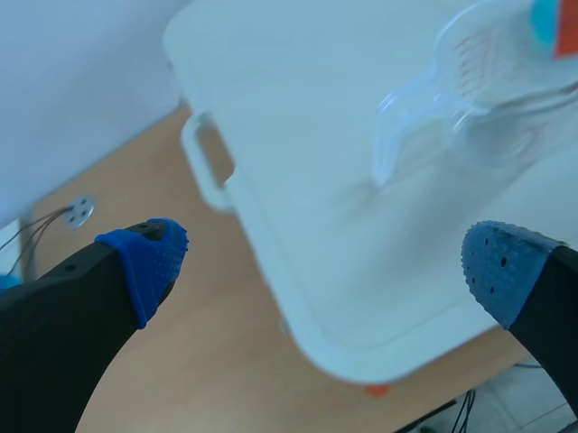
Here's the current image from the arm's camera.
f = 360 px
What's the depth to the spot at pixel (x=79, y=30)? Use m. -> Approx. 0.588 m
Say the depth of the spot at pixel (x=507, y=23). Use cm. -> Approx. 31.5 cm
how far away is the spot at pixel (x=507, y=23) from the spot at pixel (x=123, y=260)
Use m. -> Approx. 0.378 m
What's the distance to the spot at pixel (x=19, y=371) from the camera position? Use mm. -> Approx. 61 mm
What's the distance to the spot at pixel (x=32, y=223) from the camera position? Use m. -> Approx. 0.768 m
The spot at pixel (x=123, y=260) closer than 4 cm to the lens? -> No
